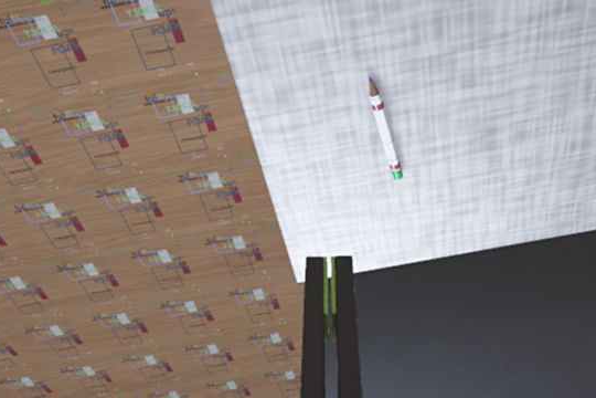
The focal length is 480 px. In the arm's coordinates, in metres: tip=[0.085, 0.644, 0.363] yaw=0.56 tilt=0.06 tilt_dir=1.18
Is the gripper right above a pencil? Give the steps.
Pencil: at (385, 131)
Where the gripper would land: (305, 17)
Gap right in the image ≈ 0.068 m
Gap up in the image ≈ -0.099 m
Image right, in the arm's axes = (cos(yaw), sin(yaw)) = (cos(0.56), sin(0.56)) = (0.847, 0.531)
Image up, in the arm's axes = (-sin(yaw), cos(yaw)) = (-0.531, 0.847)
Move = gap right × image right + gap up × image up = 0.068 × (0.847, 0.531) + (-0.099) × (-0.531, 0.847) = (0.110, -0.048) m
New position = tip + move = (0.085, 0.644) + (0.110, -0.048) = (0.195, 0.596) m
Length of the move = √(0.110² + (-0.048)²) = 0.120 m
Lined up (within 0.02 m)? 0.120 ≥ 0.02, so no
